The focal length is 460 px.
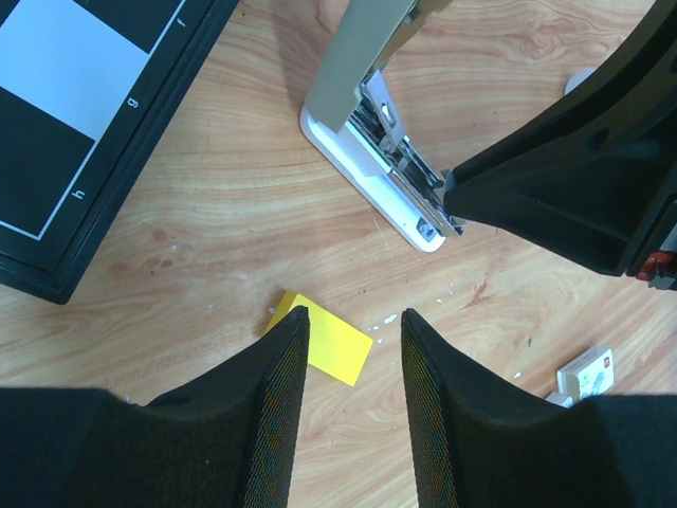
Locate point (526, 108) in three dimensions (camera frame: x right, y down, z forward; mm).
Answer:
(133, -103, 318)

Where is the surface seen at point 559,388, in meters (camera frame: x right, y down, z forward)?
(0.168, 0.103, 0.339)

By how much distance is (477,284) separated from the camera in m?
0.29

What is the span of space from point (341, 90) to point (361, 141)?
0.096 ft

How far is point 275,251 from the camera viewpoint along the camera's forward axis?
0.21 m

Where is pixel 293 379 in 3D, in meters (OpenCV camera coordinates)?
(-0.010, 0.029, 0.107)

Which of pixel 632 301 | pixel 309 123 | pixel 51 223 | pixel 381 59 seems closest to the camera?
pixel 51 223

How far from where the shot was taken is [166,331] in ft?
0.60

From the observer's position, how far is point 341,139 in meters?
0.21

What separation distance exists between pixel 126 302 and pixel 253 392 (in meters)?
0.12

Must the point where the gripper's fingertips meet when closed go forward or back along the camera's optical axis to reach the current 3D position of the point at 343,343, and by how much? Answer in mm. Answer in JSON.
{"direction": "forward", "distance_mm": 65}

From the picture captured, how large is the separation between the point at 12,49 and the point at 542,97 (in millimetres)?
317

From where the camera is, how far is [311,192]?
0.22 metres

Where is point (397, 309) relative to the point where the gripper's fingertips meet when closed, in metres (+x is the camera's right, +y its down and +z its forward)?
(0.027, 0.010, 0.101)

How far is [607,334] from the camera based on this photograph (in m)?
0.39

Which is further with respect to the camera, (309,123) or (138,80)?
(309,123)

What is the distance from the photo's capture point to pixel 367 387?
0.780 ft

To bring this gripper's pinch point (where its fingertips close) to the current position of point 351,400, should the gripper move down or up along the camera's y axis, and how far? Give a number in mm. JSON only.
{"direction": "down", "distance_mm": 55}

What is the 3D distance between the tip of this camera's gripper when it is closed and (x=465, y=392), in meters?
0.07

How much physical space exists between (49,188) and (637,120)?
0.583ft

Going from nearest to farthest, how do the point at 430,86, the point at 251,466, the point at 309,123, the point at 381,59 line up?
1. the point at 251,466
2. the point at 381,59
3. the point at 309,123
4. the point at 430,86

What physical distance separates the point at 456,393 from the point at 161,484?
0.161 ft

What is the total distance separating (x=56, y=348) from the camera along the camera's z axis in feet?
0.53

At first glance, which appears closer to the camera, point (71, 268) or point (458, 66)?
point (71, 268)

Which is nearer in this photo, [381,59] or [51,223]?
[51,223]

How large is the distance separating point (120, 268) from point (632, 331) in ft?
1.42

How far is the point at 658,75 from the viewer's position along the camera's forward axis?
0.12 meters
